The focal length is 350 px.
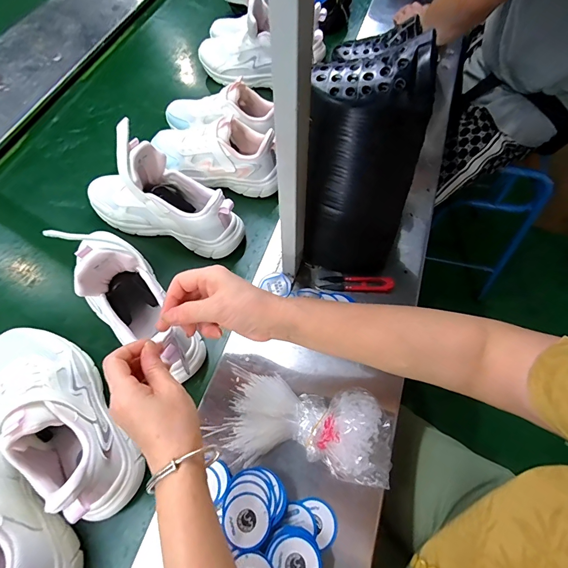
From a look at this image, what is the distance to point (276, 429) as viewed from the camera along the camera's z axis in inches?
16.40

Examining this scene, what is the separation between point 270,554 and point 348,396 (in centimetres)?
17.4

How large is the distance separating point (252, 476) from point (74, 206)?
54.1 centimetres

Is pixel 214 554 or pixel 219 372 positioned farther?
pixel 219 372

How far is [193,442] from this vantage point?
29.9cm

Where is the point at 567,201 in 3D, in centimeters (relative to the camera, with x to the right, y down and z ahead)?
(102.7, -30.0, 128.3)

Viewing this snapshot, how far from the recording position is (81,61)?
0.81 meters

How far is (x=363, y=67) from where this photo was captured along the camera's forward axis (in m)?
0.36

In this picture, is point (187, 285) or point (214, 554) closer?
point (214, 554)

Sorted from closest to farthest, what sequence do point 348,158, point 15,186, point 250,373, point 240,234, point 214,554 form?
point 214,554 < point 348,158 < point 250,373 < point 240,234 < point 15,186

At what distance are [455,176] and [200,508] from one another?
2.610 feet

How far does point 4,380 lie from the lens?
420mm

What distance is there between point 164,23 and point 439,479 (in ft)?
3.57

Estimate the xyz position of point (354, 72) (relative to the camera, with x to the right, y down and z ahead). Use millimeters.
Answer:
(73, -218, 365)

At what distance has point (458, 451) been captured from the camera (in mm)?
519

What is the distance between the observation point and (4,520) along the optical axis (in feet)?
1.11

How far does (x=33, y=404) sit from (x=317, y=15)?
85.0cm

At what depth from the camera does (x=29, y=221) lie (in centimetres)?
61.8

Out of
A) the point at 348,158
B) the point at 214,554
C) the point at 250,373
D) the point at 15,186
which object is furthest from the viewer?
the point at 15,186

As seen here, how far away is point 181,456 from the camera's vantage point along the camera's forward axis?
0.29 metres

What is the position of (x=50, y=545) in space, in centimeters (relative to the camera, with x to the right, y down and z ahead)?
(-24.2, 27.1, 36.8)

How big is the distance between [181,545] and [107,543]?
0.21m

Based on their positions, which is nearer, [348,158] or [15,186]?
[348,158]
